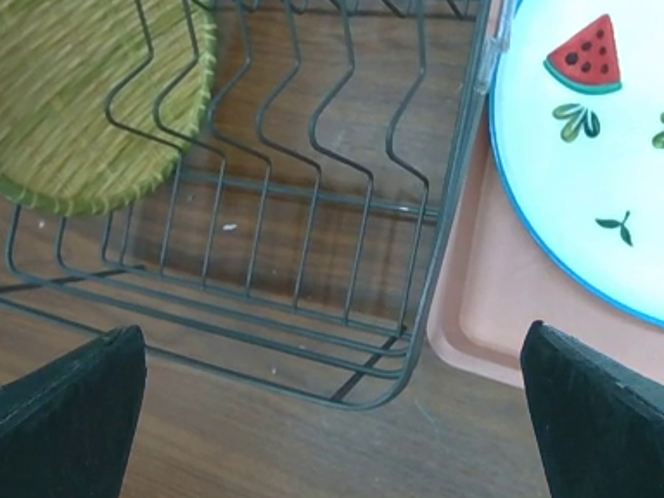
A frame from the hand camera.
**Question:** Is pixel (x=57, y=38) located more distant from the camera compared to pixel (x=225, y=495)? Format: JSON
**Answer:** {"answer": false}

**Question:** Estimate how far from the lens pixel (x=135, y=248) is. Report lengths in m. Format: JSON
**Answer:** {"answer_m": 0.433}

**Question:** Need depth of pixel (x=417, y=33) from the camera. Report lengths in m. Format: JSON
**Answer:** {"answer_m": 0.369}

**Question:** At what distance from the camera does pixel (x=159, y=49) appear (m)? Format: JSON
**Answer:** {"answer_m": 0.382}

**Question:** depth from camera for pixel (x=652, y=208)
Report lengths in m. Format: JSON
**Answer:** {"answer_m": 0.291}

